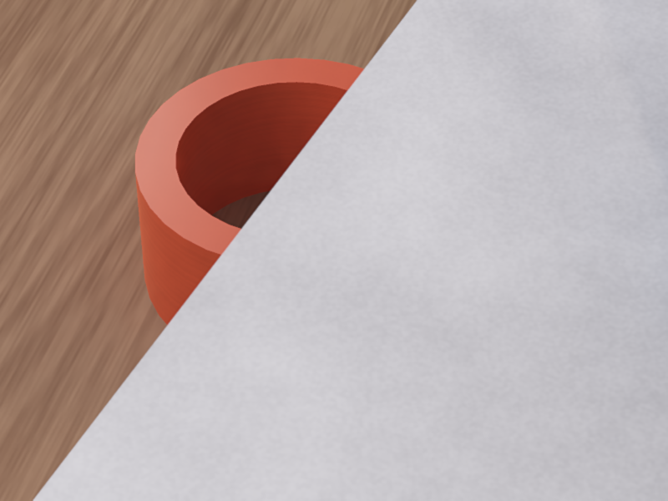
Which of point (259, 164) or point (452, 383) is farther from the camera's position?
point (259, 164)

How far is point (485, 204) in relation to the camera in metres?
0.30

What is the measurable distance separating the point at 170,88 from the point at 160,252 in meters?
0.13

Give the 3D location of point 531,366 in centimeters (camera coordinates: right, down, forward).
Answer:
(2.7, 1.6, 27.4)

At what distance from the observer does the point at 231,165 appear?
687 mm

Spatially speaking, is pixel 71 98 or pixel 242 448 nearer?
pixel 242 448

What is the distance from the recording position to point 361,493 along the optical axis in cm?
25.7

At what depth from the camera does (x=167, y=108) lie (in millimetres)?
661

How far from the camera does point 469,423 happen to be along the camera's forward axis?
0.27 meters

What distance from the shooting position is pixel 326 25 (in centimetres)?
77.3

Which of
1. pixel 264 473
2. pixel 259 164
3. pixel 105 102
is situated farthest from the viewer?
pixel 105 102

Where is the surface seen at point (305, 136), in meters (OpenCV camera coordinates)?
(-0.010, -0.039, 0.687)

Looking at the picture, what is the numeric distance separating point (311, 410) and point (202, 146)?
408 mm

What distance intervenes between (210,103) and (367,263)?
1.249 ft

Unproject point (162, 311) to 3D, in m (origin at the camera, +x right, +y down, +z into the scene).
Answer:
(-0.056, 0.020, 0.654)

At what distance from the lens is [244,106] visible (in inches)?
26.49

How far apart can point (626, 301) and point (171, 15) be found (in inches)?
20.28

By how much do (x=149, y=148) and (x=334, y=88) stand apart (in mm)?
68

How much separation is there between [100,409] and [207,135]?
0.10 meters

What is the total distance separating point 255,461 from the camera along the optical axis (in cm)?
26.1

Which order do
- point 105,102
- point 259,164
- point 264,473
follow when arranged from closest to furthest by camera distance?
point 264,473
point 259,164
point 105,102

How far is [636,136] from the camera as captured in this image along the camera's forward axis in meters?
0.31

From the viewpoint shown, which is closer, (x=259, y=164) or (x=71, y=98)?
(x=259, y=164)
